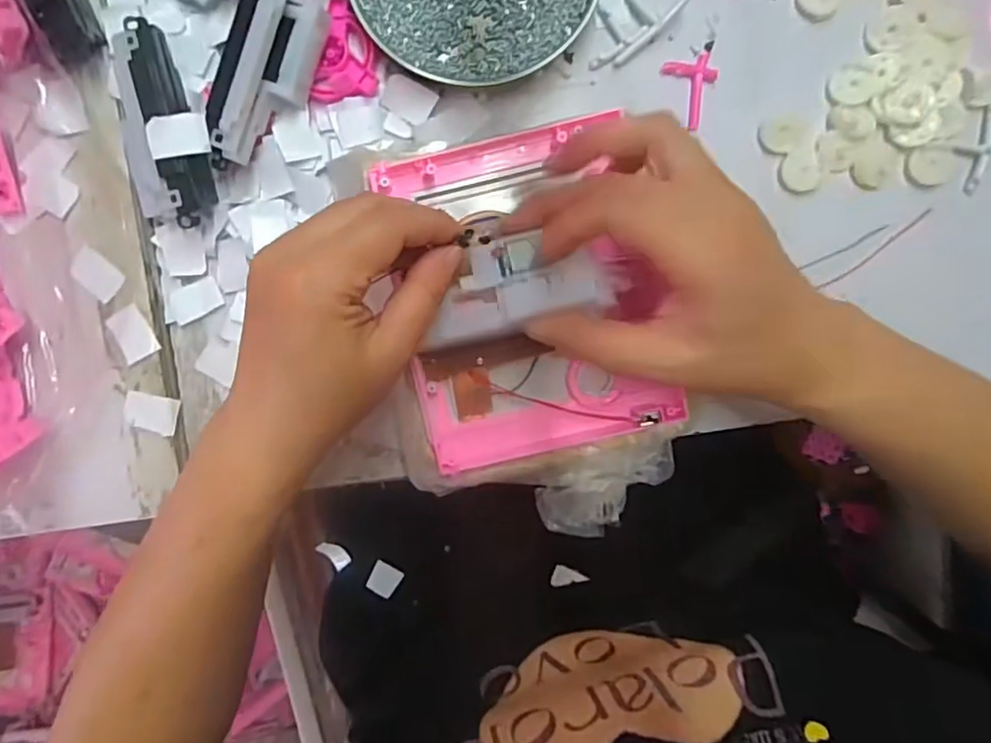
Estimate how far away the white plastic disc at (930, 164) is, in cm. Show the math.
Edges: (903, 166), (956, 166)
Real span ~ 3.0 cm
Span in pixels = 956 - 903 = 53 px
Focal length ~ 600 px
Distance from the camera = focal length * real span / span in pixels = 600 * 3.0 / 53 = 34.0 cm
